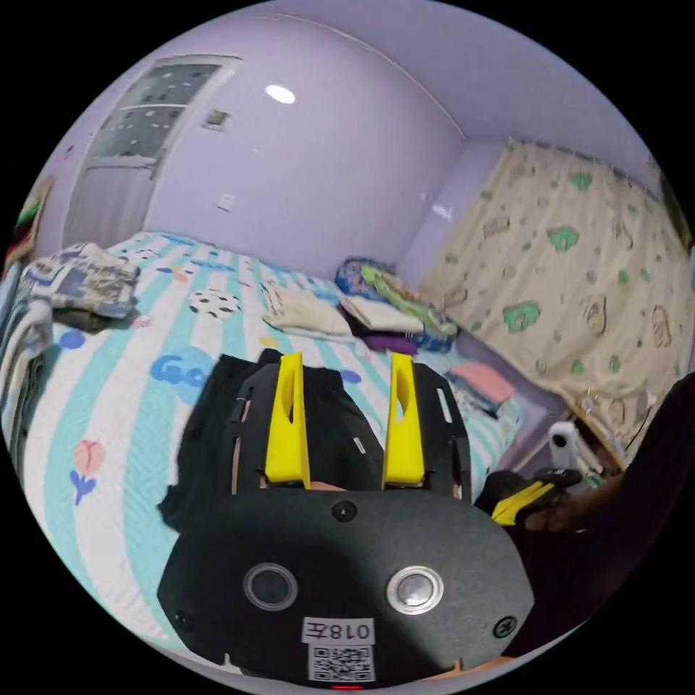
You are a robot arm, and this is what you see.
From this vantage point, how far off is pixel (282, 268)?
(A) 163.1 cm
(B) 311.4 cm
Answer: (A) 163.1 cm
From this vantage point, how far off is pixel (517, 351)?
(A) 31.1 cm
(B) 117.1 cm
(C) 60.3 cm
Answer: (B) 117.1 cm
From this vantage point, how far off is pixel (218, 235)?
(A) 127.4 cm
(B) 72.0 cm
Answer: (A) 127.4 cm
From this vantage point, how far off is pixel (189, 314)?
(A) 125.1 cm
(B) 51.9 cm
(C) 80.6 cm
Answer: (B) 51.9 cm
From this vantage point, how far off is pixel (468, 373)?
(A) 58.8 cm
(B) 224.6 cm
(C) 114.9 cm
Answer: (C) 114.9 cm
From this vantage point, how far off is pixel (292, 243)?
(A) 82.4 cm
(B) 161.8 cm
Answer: (B) 161.8 cm
